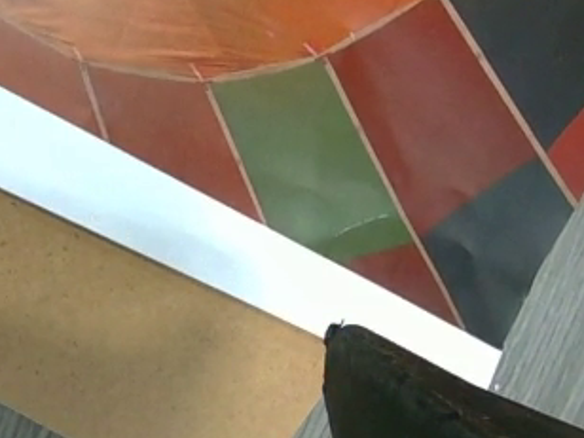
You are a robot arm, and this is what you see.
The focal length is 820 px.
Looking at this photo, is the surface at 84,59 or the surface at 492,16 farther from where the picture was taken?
the surface at 492,16
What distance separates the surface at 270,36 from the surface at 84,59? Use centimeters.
approx. 3.9 cm
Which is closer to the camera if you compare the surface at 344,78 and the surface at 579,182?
the surface at 344,78
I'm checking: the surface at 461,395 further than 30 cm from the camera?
no
